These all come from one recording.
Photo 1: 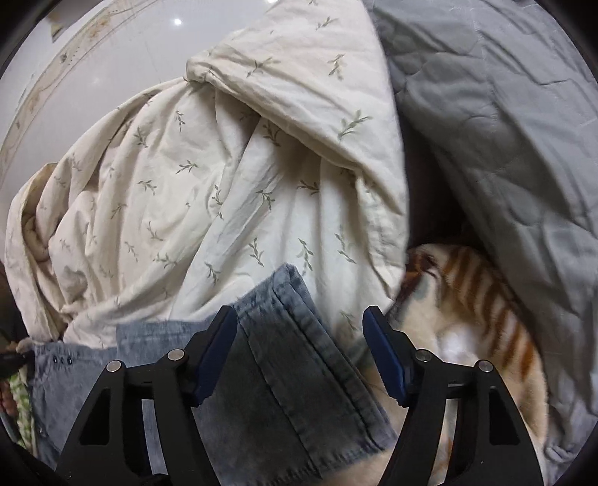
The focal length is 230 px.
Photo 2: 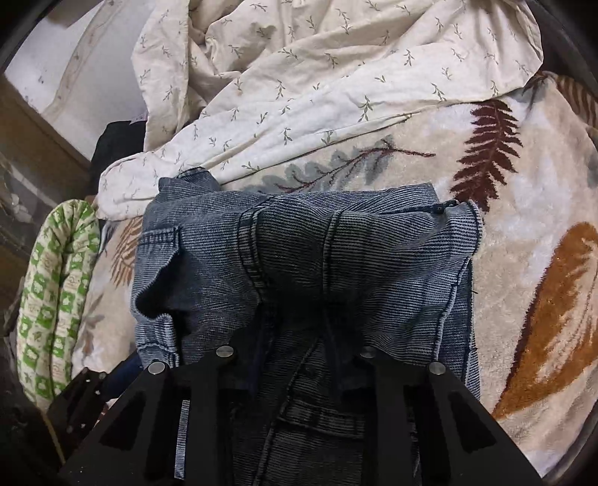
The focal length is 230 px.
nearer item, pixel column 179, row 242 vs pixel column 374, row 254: Pixel column 374, row 254.
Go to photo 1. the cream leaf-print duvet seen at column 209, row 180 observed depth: 18 cm.
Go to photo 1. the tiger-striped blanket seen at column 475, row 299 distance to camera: 14 cm.
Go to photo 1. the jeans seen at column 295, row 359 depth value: 16 cm.
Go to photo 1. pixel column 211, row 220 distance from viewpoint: 18 cm.
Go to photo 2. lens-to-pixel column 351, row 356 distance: 7 cm.
